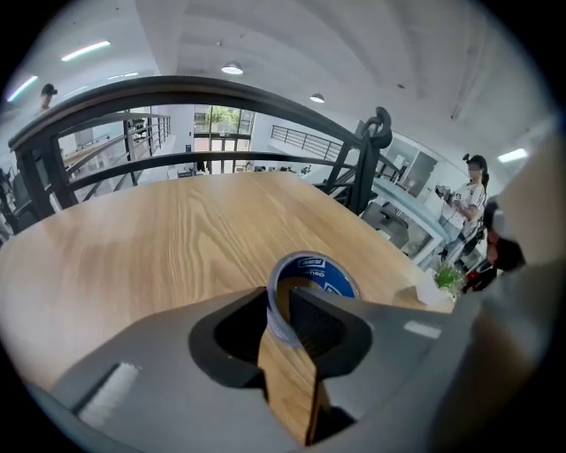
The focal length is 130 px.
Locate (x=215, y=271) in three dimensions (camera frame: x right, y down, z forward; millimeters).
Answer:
(-82, 60, 154)

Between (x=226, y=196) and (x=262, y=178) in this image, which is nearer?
(x=226, y=196)

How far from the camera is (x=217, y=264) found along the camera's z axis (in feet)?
0.529

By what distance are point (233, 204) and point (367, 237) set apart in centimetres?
30.8

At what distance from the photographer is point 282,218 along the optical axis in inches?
10.46

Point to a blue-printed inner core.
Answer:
[325,272]

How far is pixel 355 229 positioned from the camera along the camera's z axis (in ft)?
0.956

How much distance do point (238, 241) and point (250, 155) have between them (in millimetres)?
426

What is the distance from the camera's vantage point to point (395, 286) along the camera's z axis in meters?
0.181

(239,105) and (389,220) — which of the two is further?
(389,220)

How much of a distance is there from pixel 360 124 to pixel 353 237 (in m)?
6.460

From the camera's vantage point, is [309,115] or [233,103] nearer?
[233,103]

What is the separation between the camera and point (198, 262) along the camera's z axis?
6.16 inches

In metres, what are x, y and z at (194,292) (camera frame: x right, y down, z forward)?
(-0.098, 0.078, 0.127)

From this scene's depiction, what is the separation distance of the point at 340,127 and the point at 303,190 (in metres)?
0.578

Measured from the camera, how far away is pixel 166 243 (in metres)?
0.161

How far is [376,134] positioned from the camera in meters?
0.435

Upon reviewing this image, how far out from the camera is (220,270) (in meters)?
0.157
